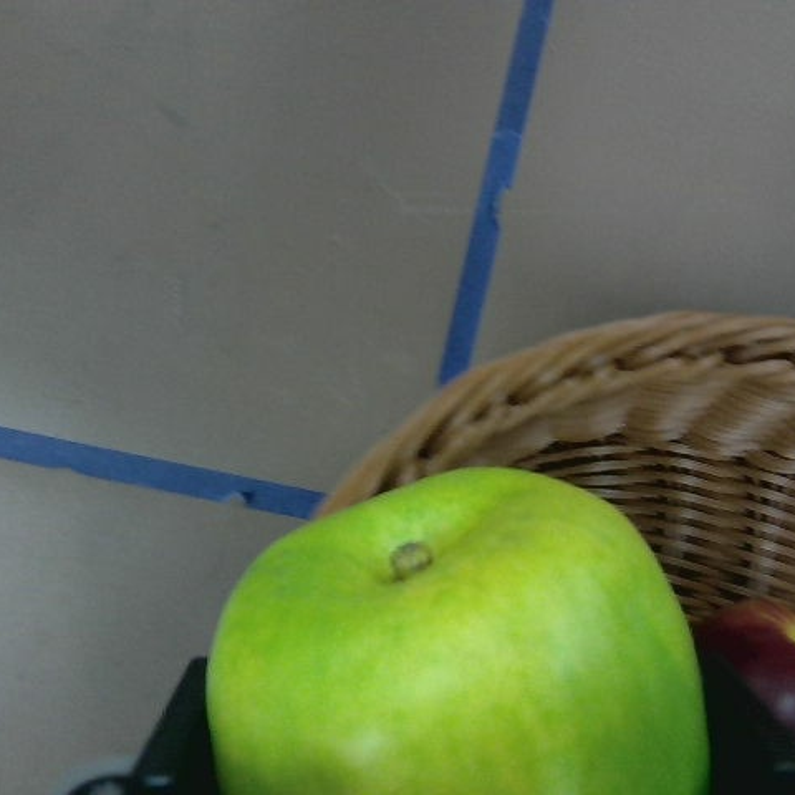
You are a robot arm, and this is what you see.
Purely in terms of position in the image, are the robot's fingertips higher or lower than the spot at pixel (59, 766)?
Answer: The robot's fingertips are higher in the image.
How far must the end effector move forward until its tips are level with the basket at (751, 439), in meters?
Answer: Estimated 0.083 meters.
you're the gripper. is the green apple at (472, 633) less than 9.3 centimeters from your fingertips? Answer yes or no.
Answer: Yes.
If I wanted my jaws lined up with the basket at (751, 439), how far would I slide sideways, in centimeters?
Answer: Probably 9.9 centimeters right.
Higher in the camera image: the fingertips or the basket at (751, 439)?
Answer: In the camera image, the basket at (751, 439) appears higher than the fingertips.
